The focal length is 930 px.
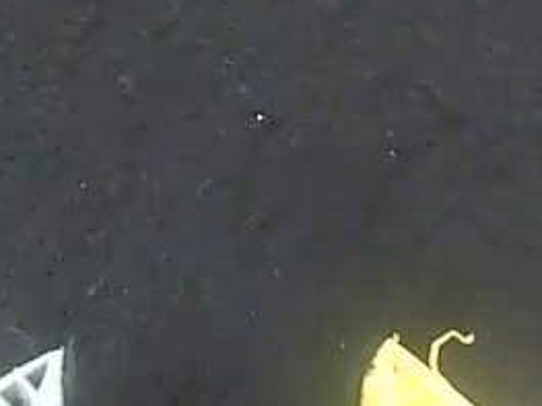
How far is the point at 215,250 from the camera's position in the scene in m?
0.204

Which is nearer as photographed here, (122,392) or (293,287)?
(122,392)

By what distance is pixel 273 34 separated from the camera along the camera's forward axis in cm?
23.8

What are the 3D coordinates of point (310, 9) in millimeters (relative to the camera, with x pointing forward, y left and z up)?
(245, -10, 50)

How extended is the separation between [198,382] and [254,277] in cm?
2.7

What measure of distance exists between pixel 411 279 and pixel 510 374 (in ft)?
0.091

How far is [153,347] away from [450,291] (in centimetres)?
6.7

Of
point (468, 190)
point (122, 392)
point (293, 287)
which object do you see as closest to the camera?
point (122, 392)

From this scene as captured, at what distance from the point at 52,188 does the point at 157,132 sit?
2.9 centimetres

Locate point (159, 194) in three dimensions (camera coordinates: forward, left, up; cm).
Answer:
(20.8, 2.5, 0.2)

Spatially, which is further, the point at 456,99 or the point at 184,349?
the point at 456,99

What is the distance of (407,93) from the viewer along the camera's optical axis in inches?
9.35

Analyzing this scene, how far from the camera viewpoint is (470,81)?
0.799ft

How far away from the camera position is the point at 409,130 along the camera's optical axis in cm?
23.1

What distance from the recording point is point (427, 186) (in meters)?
0.224

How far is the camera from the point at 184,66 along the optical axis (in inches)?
8.97

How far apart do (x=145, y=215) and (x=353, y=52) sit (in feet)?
0.239

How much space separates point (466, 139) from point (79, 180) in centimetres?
9.4

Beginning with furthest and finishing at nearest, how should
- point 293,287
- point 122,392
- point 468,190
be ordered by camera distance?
point 468,190
point 293,287
point 122,392

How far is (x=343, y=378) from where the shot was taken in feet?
0.641

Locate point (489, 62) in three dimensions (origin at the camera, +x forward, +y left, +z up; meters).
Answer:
(0.248, -0.055, 0.036)

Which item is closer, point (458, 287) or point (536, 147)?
point (458, 287)

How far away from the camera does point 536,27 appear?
0.257 meters
